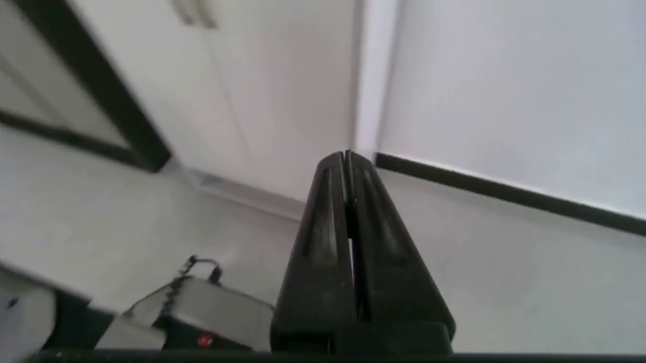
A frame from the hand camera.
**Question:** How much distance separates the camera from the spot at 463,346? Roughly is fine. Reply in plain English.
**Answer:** 788 millimetres, roughly.

